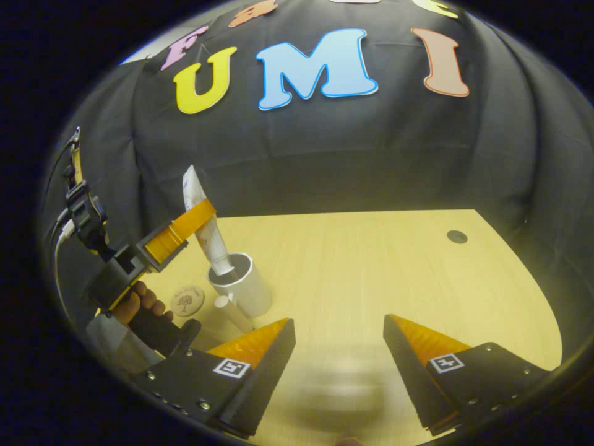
camera range gap the small round coaster at x=187, y=300 over the toothpaste at x=213, y=244 = 9.3 centimeters
depth reading for the white cup at x=243, y=286 = 26.1 centimeters
3D distance between point x=469, y=326 and the white cup at x=243, y=286 = 34.6 centimeters
spatial distance the wooden desktop at x=373, y=272 to the toothpaste at x=213, y=244 = 27.2 centimeters
